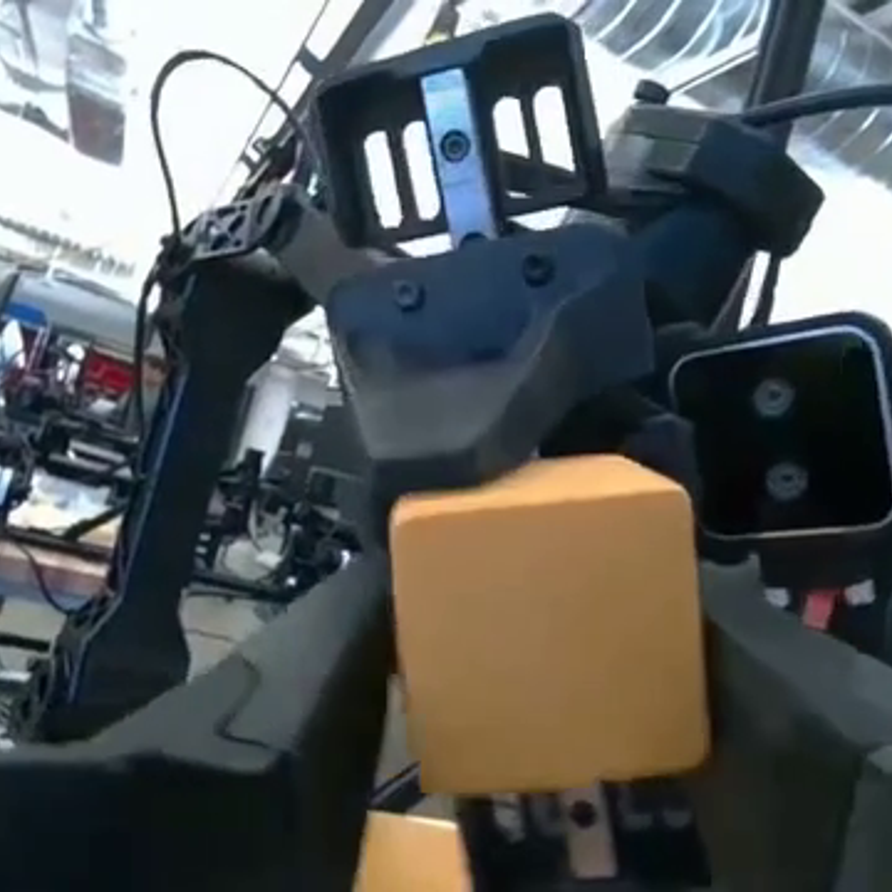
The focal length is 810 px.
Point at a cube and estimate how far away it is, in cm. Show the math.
Location: (548, 620)
Edges: (398, 641), (701, 611)
Apparent size = sqrt((701 - 398)^2 + (641 - 611)^2) = 304 px
Physical size: about 3.2 cm
Depth = focal length * physical size / apparent size = 810 * 3.2 / 304 = 8.5 cm
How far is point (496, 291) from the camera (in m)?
0.14
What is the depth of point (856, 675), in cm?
7.1
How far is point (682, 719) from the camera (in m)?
0.08
